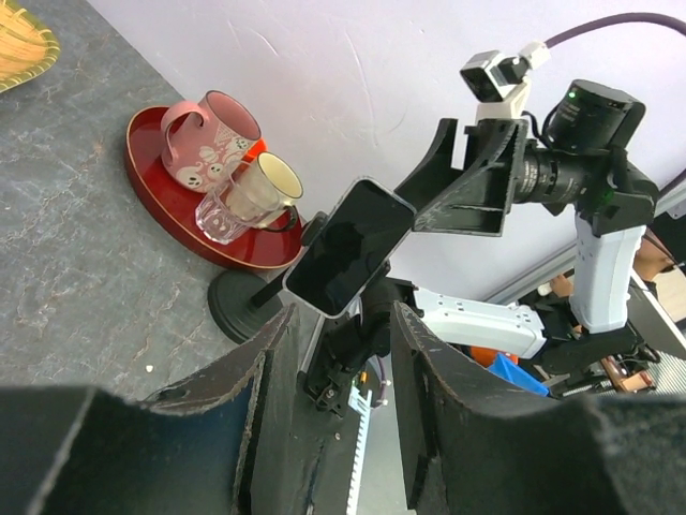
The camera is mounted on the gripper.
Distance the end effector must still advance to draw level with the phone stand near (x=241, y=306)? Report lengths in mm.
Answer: 201 millimetres
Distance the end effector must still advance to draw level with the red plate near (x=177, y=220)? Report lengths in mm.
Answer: 299 millimetres
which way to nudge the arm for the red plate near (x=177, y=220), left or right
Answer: Left
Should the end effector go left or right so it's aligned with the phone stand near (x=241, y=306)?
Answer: Left
